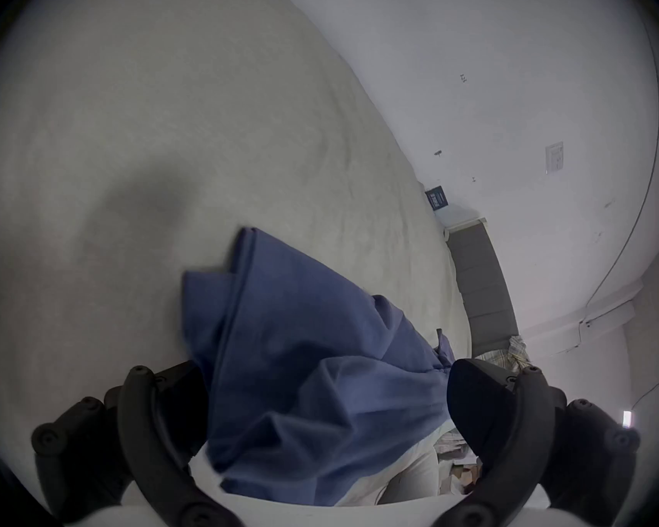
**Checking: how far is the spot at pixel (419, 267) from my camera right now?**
~0.437 meters

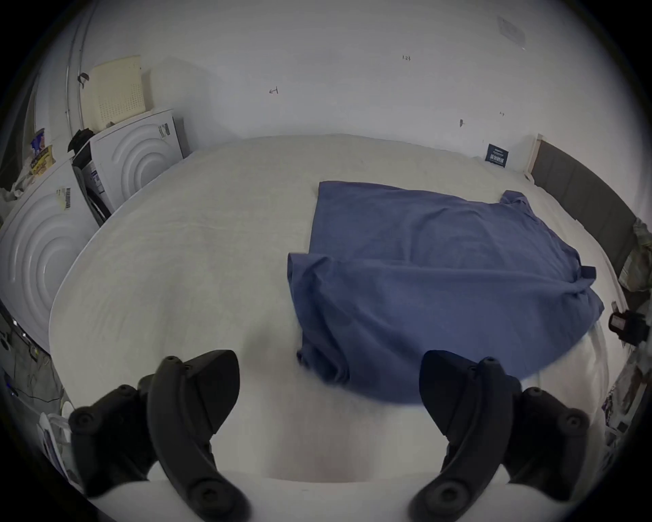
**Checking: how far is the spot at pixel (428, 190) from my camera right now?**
~0.359 meters

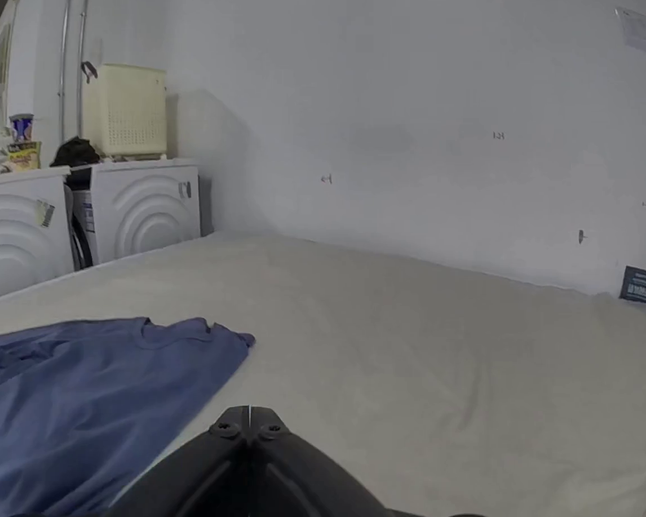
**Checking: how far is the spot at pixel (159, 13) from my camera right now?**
~1.431 meters

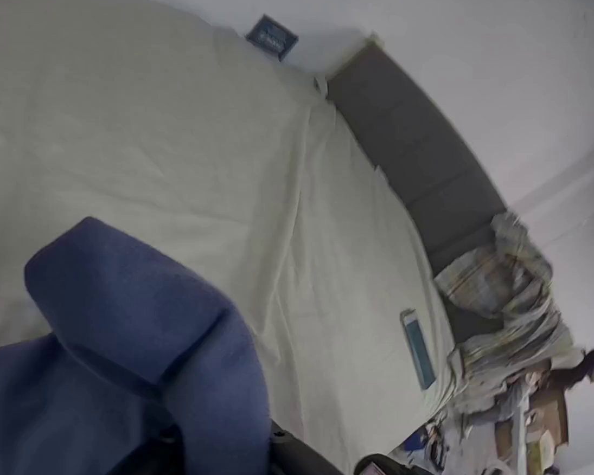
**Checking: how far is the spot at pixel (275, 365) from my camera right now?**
~0.298 meters

